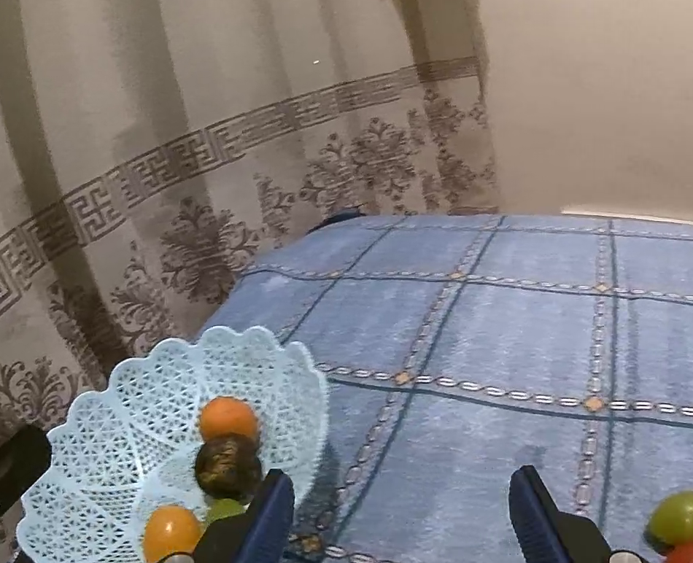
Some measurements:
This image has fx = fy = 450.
Prompt: distance from camera to the cream curtain at (x=41, y=157)? Tell me briefly.
Response: 316 mm, roughly.

Prompt: distance from camera to pixel (x=127, y=524)? Tell me briefly.
Response: 237 mm, roughly.

Prompt: distance from camera to pixel (x=378, y=270)? Tell me briefly.
Response: 431 mm, roughly.

Prompt: distance from camera to pixel (x=571, y=136)? Tell me briefly.
Response: 937 mm, roughly.

Prompt: distance from camera to pixel (x=293, y=429)? Tell me briefly.
Response: 257 mm, roughly.

